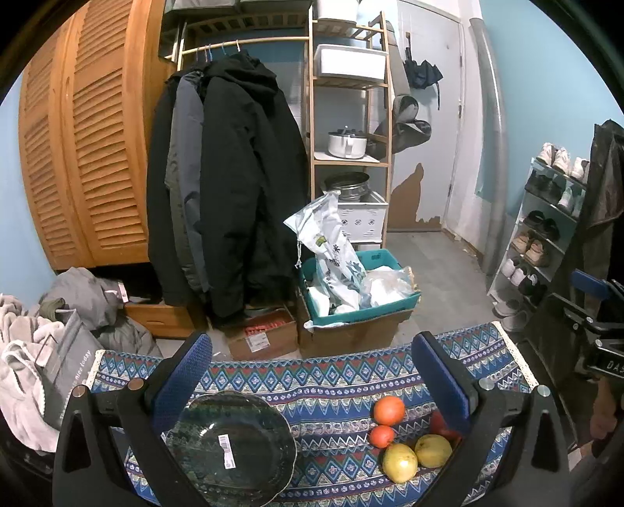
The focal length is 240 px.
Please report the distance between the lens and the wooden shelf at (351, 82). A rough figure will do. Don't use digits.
Sixty-eight centimetres.

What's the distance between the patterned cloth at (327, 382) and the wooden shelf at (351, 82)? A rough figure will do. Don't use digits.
Ninety-four centimetres.

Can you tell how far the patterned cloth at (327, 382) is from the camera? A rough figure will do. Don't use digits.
Forty-four centimetres.

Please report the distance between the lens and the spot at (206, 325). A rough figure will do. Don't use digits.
Ninety-seven centimetres.

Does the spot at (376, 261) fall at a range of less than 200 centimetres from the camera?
Yes.

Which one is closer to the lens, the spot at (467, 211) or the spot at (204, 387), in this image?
The spot at (204, 387).

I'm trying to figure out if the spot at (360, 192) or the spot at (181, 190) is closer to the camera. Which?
The spot at (181, 190).

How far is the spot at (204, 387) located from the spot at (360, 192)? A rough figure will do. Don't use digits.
Eighty-six centimetres.

